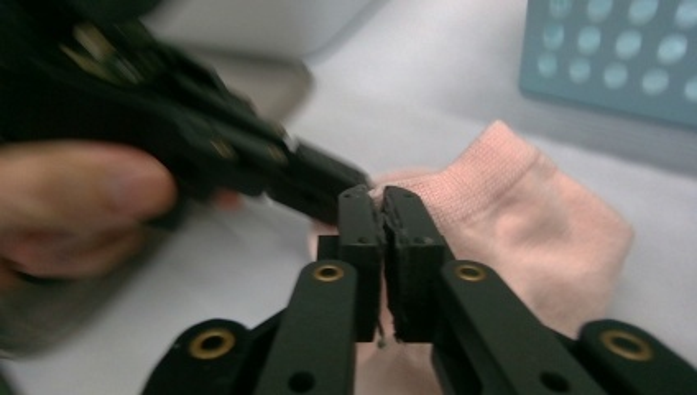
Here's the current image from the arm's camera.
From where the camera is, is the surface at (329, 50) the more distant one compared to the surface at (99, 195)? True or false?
true
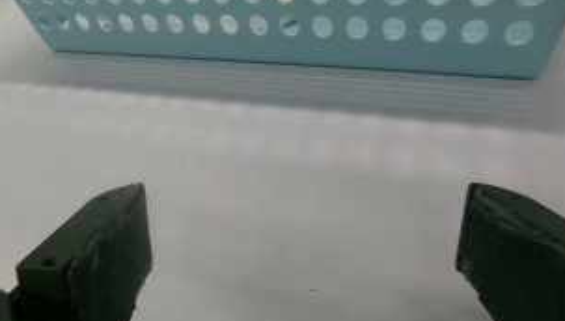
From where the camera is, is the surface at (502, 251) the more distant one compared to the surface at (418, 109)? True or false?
false
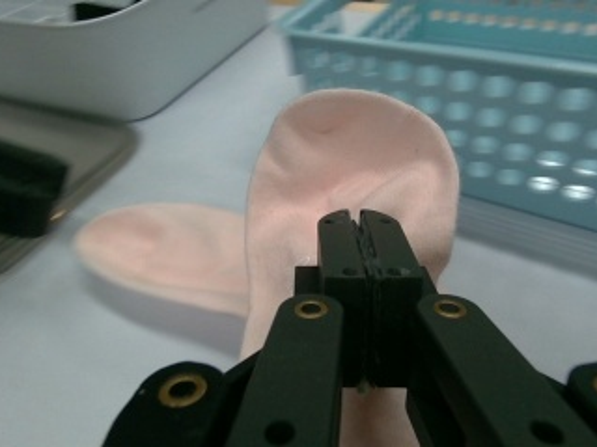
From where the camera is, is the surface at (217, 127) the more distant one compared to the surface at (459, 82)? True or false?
true
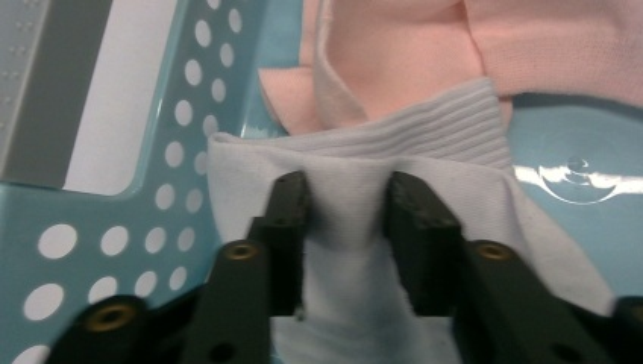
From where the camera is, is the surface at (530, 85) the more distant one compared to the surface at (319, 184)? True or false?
true
